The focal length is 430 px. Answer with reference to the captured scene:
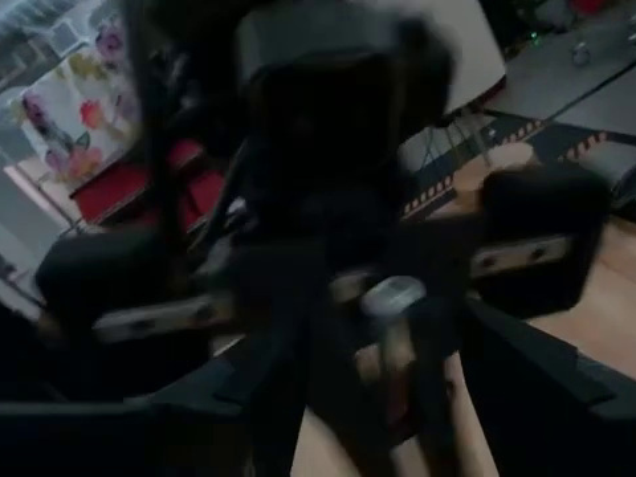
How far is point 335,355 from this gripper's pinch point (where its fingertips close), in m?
0.015

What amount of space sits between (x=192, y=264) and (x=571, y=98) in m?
3.189

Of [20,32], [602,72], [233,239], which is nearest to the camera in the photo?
[233,239]

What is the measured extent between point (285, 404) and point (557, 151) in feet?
8.698

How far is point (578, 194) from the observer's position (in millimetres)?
141

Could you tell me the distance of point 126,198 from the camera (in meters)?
2.442

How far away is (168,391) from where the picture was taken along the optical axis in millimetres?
64

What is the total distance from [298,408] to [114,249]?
0.077 metres

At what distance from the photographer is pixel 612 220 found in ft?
1.646

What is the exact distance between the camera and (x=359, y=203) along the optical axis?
0.482 feet

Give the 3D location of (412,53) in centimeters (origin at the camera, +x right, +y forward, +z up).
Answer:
(3.0, 13.4, 5.8)

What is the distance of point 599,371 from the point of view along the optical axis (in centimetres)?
6.5

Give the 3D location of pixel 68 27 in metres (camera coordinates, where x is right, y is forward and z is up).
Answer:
(-2.405, 4.250, 2.037)

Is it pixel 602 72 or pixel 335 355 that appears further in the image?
pixel 602 72

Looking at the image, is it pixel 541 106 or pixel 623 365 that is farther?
pixel 541 106

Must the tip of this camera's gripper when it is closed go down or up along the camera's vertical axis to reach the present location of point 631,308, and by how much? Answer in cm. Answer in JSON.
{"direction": "down", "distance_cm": 4.8}

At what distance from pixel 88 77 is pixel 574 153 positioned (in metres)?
2.502

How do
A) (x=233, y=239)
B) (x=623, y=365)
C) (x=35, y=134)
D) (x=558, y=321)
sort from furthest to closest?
(x=35, y=134), (x=558, y=321), (x=623, y=365), (x=233, y=239)

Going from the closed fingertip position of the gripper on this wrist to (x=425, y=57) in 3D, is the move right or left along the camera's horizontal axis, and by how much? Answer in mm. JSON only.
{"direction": "right", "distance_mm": 19}

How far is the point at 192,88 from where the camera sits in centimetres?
18.5

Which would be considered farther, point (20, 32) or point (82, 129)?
point (20, 32)

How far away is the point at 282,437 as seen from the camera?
0.079 meters

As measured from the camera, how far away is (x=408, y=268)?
0.418ft

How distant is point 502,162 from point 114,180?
7.313 feet

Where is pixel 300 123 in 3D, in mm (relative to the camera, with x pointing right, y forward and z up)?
(-5, 131, 35)

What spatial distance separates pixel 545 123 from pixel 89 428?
121.16 inches

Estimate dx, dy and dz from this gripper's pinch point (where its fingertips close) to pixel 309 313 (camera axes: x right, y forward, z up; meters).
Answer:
(-0.018, 0.002, 0.000)
